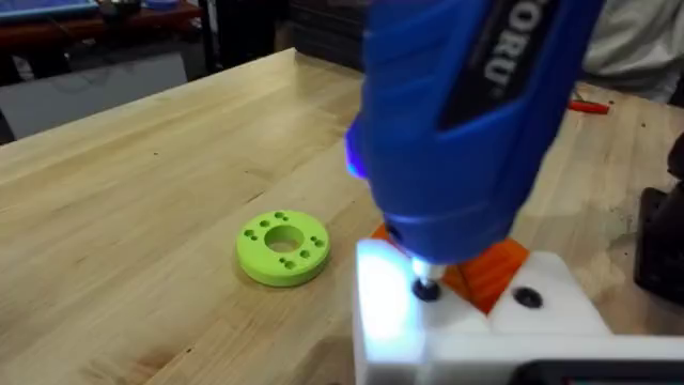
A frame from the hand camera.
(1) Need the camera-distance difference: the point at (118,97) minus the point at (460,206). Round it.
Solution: Roughly 52 inches
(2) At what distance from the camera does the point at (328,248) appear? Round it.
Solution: Roughly 15 inches
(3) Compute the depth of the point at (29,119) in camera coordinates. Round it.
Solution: Roughly 51 inches
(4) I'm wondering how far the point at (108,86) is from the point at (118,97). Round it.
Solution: Roughly 2 inches
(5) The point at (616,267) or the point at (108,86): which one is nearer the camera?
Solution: The point at (616,267)
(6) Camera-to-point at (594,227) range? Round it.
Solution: Roughly 18 inches
